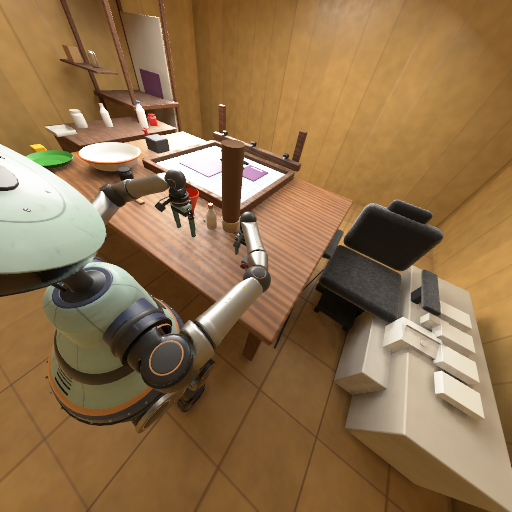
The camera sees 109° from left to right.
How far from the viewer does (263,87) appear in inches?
123.32

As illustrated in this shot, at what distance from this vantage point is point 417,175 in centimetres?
268.5

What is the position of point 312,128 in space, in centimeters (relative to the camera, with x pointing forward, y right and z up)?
(307.9, 97.0, 218.8)

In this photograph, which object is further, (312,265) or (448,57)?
(448,57)

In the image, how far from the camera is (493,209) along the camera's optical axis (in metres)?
2.036

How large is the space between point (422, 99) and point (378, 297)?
2.718 meters

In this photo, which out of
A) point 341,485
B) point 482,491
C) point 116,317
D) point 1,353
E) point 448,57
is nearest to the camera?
point 116,317

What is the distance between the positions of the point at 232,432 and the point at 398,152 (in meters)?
3.803

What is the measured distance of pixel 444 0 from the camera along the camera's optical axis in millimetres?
1825

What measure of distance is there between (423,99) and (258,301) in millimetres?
3306

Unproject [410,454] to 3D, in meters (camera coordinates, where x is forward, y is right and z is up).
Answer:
(0.897, 0.772, -0.992)

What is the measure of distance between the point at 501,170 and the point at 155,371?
13.026ft

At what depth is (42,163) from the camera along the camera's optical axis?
60.49 inches

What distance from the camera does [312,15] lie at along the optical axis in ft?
7.747

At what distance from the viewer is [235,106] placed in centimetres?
358.4

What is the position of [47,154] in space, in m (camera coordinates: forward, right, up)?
(1.607, -1.868, 0.909)

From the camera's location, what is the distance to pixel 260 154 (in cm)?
203.3

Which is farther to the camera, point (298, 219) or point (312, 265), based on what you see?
point (298, 219)

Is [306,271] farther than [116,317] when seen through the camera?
Yes

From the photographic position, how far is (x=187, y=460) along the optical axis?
104.6 centimetres

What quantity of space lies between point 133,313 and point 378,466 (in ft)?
5.754

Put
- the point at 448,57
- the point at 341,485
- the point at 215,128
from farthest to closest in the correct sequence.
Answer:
the point at 215,128 → the point at 448,57 → the point at 341,485

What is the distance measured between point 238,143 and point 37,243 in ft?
3.023
